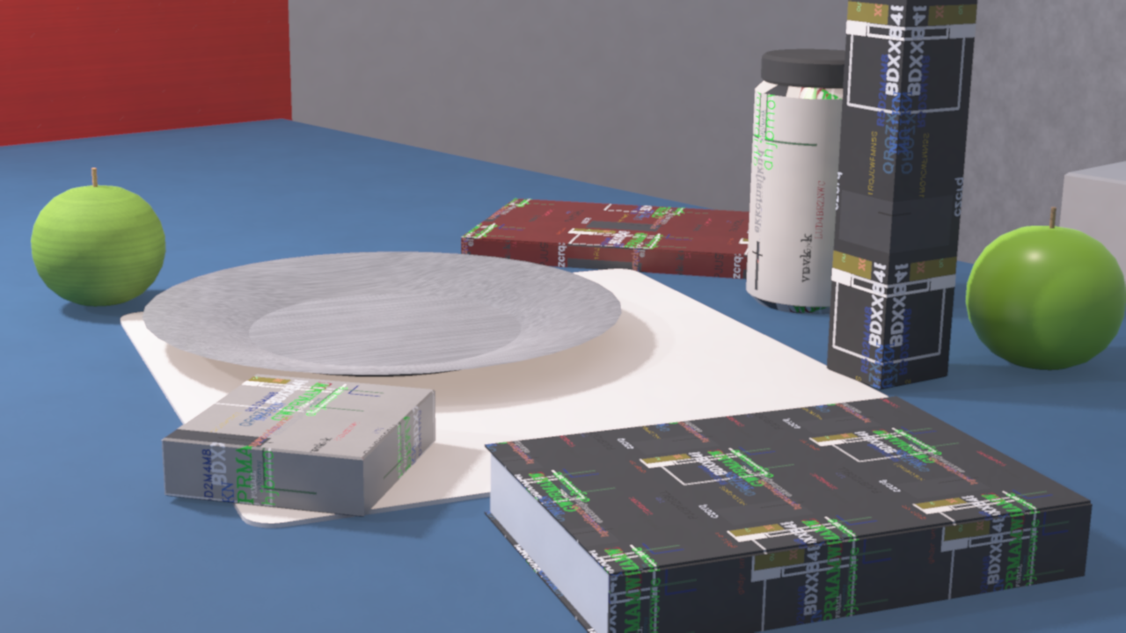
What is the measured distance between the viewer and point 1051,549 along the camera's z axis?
534mm

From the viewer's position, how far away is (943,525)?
516 mm

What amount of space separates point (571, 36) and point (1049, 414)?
10.940 ft

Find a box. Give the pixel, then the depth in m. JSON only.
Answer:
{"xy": [301, 445], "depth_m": 0.585}

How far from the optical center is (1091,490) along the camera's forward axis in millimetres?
621

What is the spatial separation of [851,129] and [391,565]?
317mm

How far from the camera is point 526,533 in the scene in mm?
551

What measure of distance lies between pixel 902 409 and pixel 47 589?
1.072 ft

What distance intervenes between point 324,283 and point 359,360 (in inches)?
5.31

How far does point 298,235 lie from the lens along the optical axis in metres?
1.052

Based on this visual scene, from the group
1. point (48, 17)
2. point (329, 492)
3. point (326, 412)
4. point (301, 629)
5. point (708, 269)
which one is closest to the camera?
point (301, 629)

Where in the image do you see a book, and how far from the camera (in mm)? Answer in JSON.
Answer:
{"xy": [778, 518], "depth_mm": 517}

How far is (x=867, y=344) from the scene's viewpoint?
73.7 cm

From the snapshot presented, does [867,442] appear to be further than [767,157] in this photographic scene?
No

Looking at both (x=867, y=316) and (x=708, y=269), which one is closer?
(x=867, y=316)

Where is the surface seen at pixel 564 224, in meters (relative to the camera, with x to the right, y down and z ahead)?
(0.001, -0.059, 1.023)

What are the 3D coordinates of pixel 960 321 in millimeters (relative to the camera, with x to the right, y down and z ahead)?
(216, 3, 862)

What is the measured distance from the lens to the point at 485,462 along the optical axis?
0.637m

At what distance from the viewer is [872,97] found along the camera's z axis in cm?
71.3
